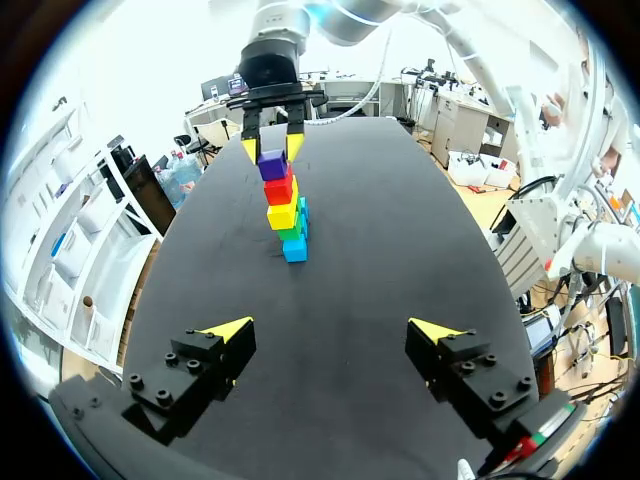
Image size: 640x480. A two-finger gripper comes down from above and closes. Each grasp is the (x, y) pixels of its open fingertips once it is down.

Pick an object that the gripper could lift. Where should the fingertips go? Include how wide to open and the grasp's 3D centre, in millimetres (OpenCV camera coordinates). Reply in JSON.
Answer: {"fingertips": [[248, 176], [298, 169]], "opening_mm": 71, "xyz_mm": [-76, -96, 262]}

